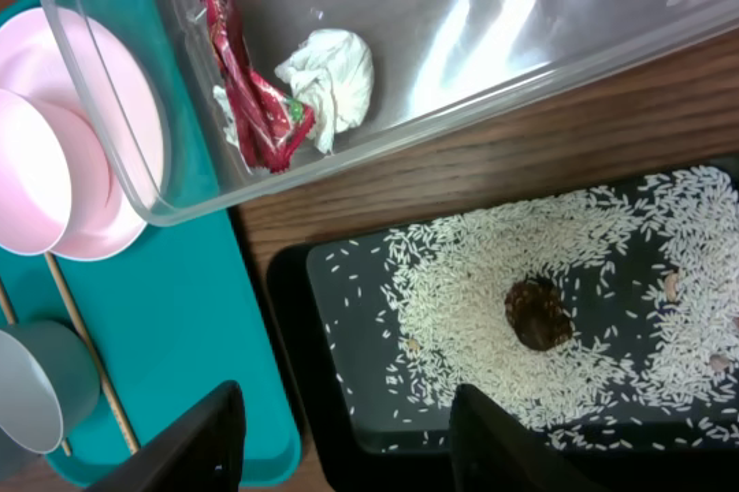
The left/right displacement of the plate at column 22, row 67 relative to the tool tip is 25.4 cm to the left.
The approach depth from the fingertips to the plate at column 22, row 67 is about 29.6 cm.
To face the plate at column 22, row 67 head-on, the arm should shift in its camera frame up.
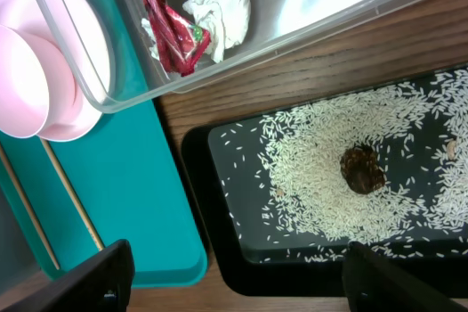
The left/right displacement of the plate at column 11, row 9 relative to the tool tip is 26.0 cm to the left.
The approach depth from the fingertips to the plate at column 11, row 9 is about 29.0 cm.
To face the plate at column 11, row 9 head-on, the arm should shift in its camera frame up.
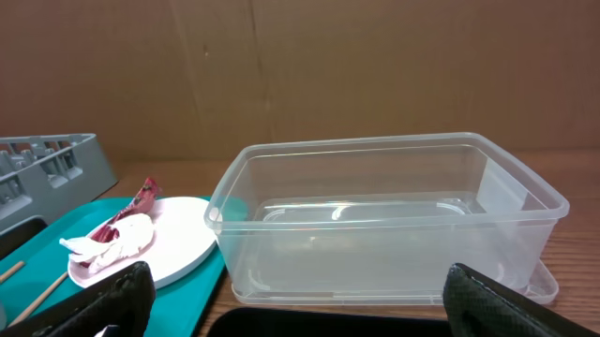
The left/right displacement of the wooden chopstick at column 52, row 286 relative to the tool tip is 28.6 cm to the left.
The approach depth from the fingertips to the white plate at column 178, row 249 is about 24.4 cm.
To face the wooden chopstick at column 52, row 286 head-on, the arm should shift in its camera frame down.
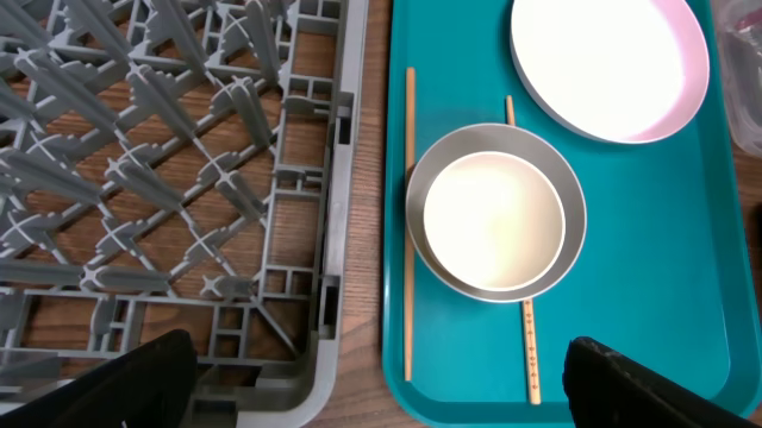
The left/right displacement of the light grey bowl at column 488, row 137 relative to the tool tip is 7.2 cm to the right.
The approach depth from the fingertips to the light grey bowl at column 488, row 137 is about 18.6 cm.
